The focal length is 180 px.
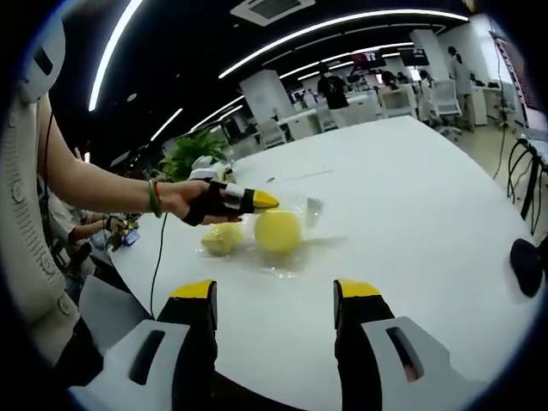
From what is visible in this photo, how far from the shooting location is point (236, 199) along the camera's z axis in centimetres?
32.3

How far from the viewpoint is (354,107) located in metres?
2.442

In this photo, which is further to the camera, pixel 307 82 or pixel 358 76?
pixel 307 82

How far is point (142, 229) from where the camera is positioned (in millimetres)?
1033

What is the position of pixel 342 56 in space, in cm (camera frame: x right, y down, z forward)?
(213.0, -461.4, 390.0)

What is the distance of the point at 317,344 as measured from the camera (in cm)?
16.5

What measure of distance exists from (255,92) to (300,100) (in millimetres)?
1416

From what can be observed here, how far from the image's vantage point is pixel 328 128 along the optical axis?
293.1 cm

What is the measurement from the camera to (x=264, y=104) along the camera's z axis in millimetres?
4882

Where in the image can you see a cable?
(159, 257)

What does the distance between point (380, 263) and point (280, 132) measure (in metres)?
3.453

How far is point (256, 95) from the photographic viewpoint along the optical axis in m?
4.767

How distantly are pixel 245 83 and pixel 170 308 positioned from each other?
594.3 cm

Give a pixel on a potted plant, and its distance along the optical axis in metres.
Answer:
[189, 151], 0.821 metres

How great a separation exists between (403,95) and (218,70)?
161.42 inches

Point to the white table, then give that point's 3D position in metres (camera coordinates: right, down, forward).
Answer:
[411,197], at (0.277, -0.015, 0.289)

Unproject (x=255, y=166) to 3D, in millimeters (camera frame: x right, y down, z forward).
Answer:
(-101, -220, 1001)

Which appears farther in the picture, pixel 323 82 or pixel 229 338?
pixel 323 82

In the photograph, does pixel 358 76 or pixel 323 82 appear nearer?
pixel 323 82

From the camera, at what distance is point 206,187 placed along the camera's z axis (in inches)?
12.58
